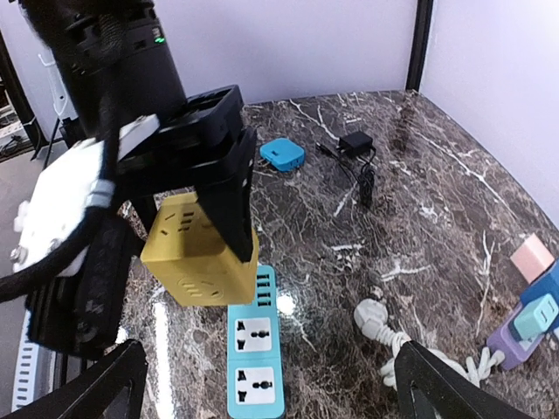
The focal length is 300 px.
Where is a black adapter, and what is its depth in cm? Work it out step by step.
Position in the image: (354, 144)
Opposite edges: (350, 133), (359, 155)
Span in the image = sqrt((359 - 350)^2 + (155 - 133)^2) = 24 px
Actual span: about 4.1 cm
Distance = focal length * actual span / span in the image = 300 * 4.1 / 24 = 51.2 cm
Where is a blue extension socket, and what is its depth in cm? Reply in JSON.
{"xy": [255, 375], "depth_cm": 23.5}
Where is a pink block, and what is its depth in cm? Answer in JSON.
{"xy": [530, 252], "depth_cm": 24.5}
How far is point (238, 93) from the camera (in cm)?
14.9
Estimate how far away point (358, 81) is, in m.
0.707
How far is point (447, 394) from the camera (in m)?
0.061
